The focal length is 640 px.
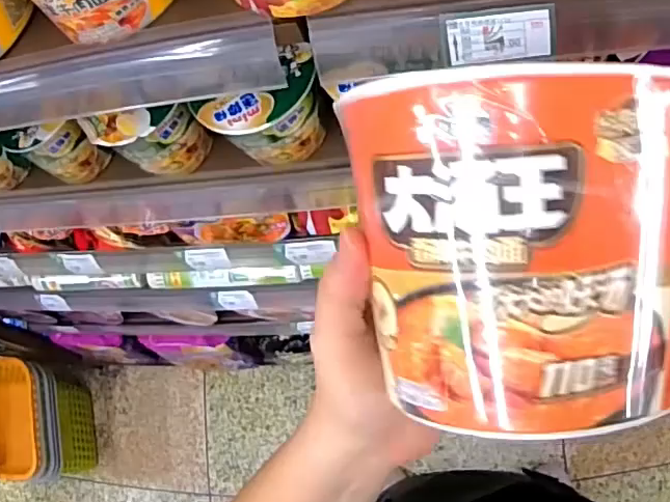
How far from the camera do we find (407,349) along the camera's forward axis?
20.0 cm

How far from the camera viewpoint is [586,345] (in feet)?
0.553

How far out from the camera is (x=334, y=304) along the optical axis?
0.747 feet

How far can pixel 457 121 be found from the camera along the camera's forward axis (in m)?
0.170

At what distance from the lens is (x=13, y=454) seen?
152.5 centimetres

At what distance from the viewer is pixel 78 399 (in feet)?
5.055

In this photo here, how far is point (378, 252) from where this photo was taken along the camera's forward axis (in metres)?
0.211

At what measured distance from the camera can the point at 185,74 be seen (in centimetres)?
49.8

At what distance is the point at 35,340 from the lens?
139.1 cm

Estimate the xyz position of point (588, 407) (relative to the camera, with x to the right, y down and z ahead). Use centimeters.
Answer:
(7.1, 4.8, 17.4)
